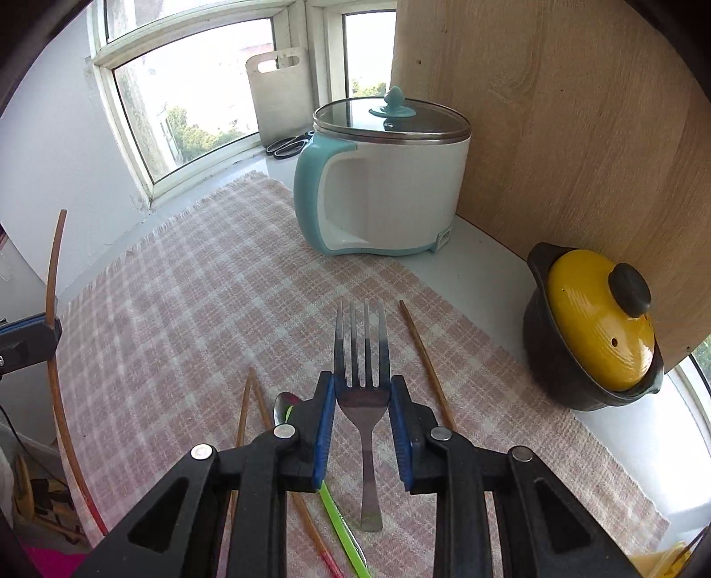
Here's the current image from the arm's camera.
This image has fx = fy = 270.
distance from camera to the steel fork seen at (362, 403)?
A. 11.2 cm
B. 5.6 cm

A.

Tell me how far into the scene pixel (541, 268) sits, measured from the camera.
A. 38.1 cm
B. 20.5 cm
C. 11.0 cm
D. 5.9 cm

B.

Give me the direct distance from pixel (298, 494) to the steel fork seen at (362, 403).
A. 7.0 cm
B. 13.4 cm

B.

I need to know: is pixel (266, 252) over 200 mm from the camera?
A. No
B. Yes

B.

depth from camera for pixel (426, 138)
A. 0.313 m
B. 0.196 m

B.

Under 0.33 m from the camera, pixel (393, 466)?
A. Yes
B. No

A.

